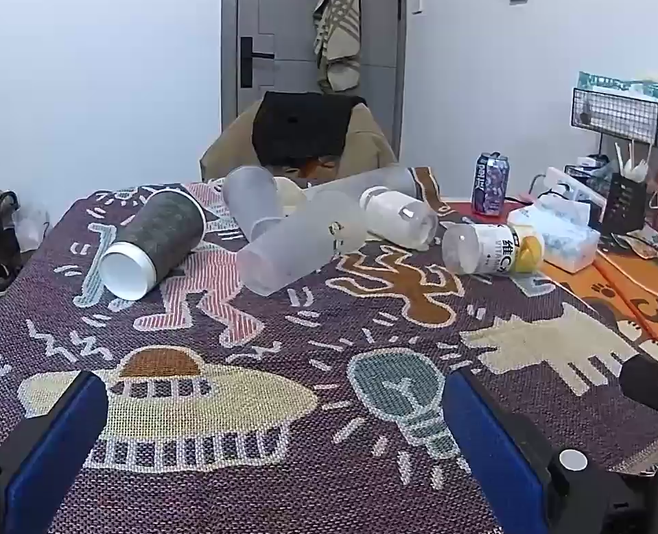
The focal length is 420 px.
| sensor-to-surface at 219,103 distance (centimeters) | 177.3 |
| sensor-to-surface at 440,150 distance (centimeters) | 178.6 |
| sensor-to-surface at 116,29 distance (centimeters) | 146.2 |
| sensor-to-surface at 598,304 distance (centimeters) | 48.9 |
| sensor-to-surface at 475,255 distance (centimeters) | 50.1 |
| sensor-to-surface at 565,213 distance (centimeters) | 58.5 |
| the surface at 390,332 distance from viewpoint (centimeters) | 40.3 |
